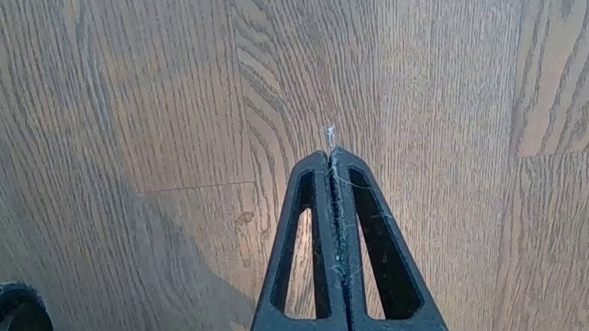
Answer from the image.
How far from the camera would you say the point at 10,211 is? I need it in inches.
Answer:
19.4 inches
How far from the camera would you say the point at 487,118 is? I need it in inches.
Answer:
17.8 inches
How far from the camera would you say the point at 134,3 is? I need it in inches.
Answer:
16.6 inches
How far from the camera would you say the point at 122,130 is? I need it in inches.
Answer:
18.2 inches
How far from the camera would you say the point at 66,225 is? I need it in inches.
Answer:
19.6 inches
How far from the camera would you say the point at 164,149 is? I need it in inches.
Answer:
18.5 inches
